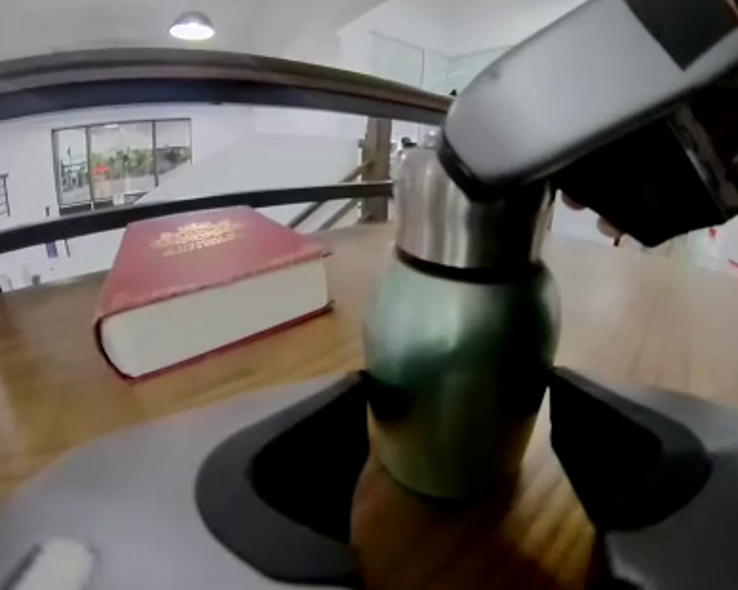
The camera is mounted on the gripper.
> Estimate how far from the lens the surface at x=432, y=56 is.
The camera is 109.3 inches from the surface at x=432, y=56.
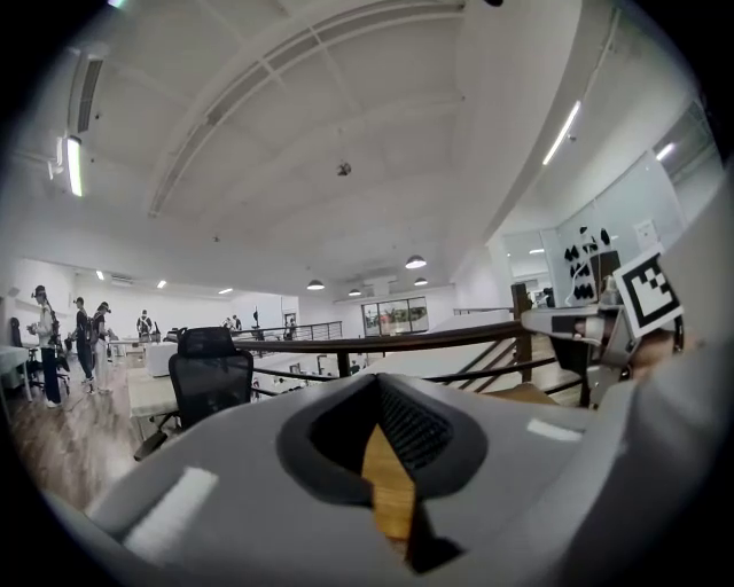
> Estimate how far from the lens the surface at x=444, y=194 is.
The camera is 127.9 inches from the surface at x=444, y=194.
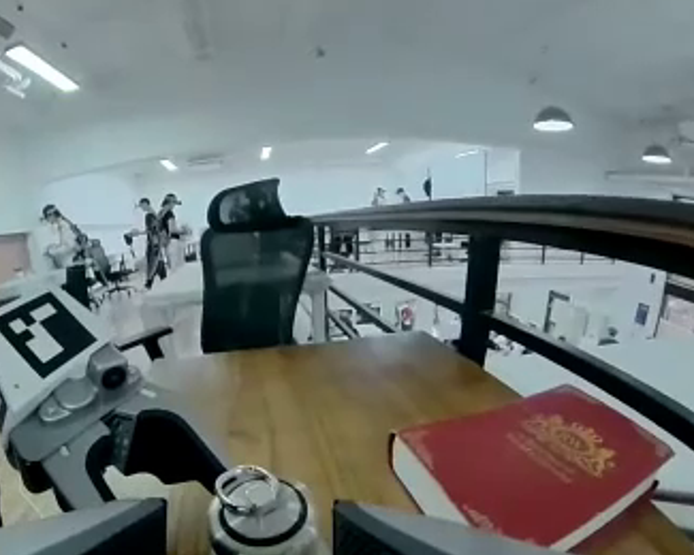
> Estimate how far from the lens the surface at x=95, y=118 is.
The camera is 131.8 inches from the surface at x=95, y=118.
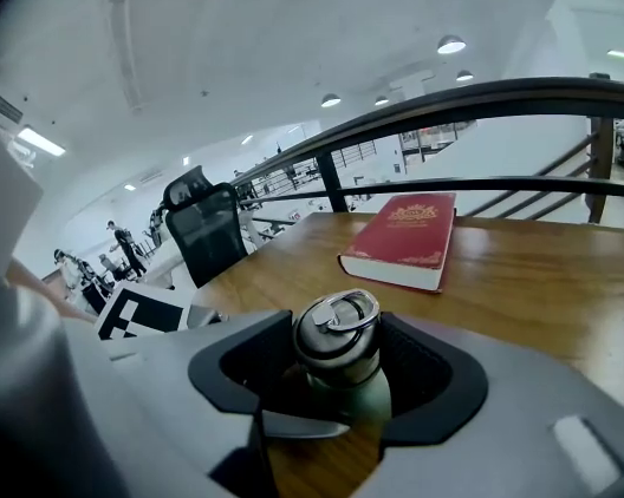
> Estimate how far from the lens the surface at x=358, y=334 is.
The camera is 4.0 inches from the surface at x=358, y=334.
